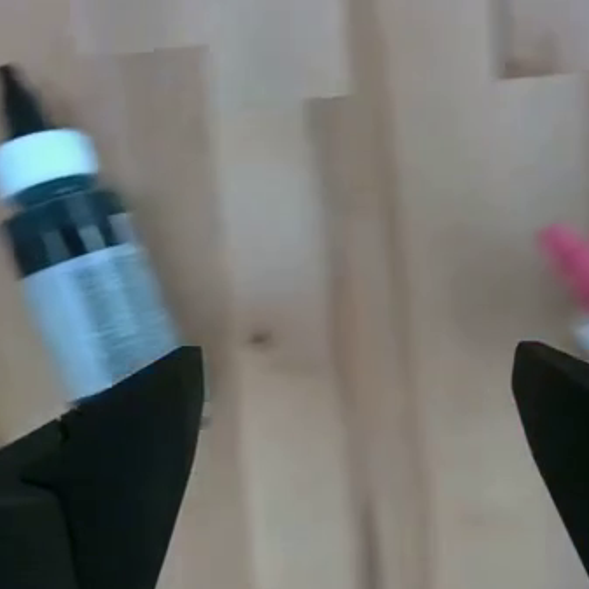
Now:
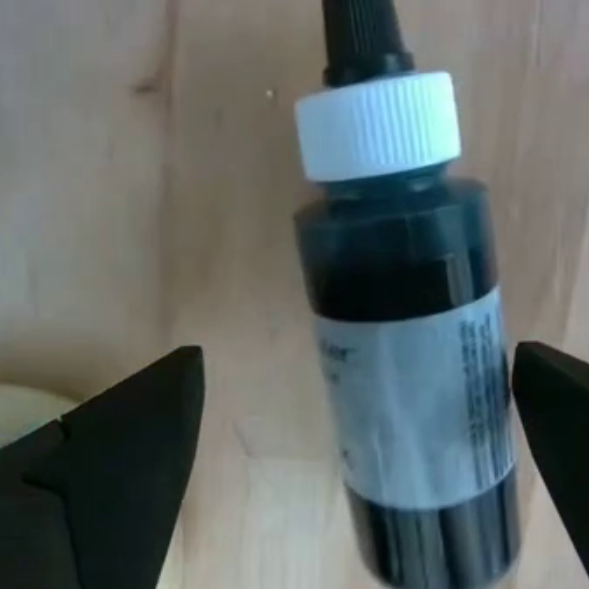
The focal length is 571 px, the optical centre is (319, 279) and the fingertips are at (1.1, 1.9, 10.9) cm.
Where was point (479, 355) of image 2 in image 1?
[114, 280]
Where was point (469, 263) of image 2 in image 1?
[98, 225]
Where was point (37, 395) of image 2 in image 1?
out of view
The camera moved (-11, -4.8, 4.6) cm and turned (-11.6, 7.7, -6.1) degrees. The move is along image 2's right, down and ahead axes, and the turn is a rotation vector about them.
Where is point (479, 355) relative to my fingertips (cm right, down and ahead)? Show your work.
Same point in image 1: (114, 280)
Lens distortion: small
Corrected for the turn = (114, 280) rotated by (11.6, -7.7, 6.1) degrees = (23, 131)
Parallax in x = 23 - 479 = -456 px
Pixels from centre = 23 - 319 = -296 px
Depth = (focal length * move right - pixels from centre * move ahead) / parallax = (571 * (-11) - (-296) * 4.6) / (-456) = (-6281 - (-1361.6)) / (-456) = -4919.4 / (-456) = 10.8 cm
Right of the camera = (x - centre x) * depth / focal length = (479 - 319) * 10.8 / 571 = 3.0 cm
Down from the camera = (y - centre y) * depth / focal length = (355 - 279) * 10.8 / 571 = 1.4 cm
From the fingertips = (right, down, depth) - fingertips = (3.0, 1.4, 10.8) - (1.1, 1.9, 10.9) = (1.9, -0.5, -0.1) cm
If I closed now, would that point be between the fingertips? yes
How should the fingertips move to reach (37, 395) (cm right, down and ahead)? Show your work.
Same point in image 1: out of view, so can't triangulate
Depth by eye ~ 12.5 cm
Right of the camera = (x - centre x) * depth / focal length = (37 - 319) * 12.5 / 571 = -6.2 cm
Down from the camera = (y - centre y) * depth / focal length = (395 - 279) * 12.5 / 571 = 2.5 cm
From the fingertips = (right, down, depth) - fingertips = (-6.2, 2.5, 12.5) - (1.1, 1.9, 10.9) = (-7.3, 0.6, 1.6) cm
If I closed now, would that point be between the fingertips? no
